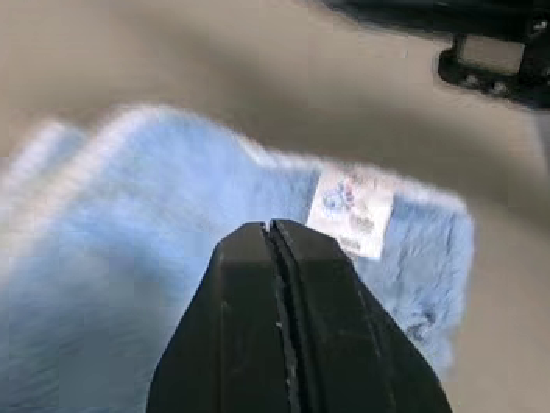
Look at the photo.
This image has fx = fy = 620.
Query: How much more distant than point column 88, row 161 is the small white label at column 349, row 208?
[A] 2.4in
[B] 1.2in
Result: B
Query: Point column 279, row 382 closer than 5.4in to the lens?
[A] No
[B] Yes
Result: B
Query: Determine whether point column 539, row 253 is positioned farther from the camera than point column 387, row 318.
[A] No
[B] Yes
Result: B
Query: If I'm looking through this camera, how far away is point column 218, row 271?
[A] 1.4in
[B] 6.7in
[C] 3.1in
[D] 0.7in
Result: C
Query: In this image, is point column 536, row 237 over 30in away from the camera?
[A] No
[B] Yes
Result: A
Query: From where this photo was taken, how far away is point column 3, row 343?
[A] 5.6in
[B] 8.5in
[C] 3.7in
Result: A
